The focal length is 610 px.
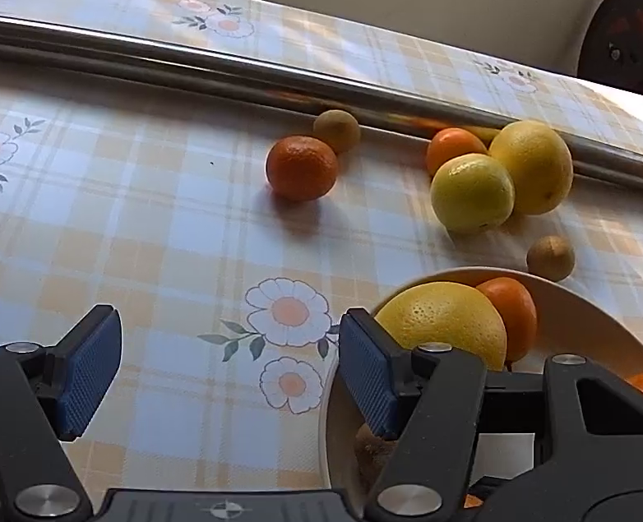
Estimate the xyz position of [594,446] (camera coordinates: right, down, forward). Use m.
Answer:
(0.037, 0.025, 0.074)

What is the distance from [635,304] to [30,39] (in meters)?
0.42

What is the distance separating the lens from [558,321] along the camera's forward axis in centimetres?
30.0

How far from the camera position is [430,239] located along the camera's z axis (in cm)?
34.4

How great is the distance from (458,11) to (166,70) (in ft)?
4.39

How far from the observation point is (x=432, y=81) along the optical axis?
1.582ft

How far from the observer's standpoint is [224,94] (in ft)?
1.21

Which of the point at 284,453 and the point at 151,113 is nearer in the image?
the point at 284,453

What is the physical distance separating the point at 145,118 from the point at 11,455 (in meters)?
0.30

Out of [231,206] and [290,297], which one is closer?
[290,297]

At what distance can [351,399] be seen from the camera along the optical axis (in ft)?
0.75

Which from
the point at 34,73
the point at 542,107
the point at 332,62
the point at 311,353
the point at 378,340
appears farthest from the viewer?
the point at 542,107

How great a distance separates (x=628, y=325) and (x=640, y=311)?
0.066ft

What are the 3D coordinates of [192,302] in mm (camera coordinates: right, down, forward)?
(-56, 19, 267)

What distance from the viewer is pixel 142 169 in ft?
1.03

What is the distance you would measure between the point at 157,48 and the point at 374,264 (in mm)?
185

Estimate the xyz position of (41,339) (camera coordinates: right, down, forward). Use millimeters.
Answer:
(-111, 35, 229)

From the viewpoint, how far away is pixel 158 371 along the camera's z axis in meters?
0.24

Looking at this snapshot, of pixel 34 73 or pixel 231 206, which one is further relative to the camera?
pixel 34 73

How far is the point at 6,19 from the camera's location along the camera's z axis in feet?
1.08

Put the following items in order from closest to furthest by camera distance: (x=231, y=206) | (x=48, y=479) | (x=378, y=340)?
(x=48, y=479) → (x=378, y=340) → (x=231, y=206)

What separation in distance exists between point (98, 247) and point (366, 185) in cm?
16.1

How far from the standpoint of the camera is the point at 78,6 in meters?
0.42
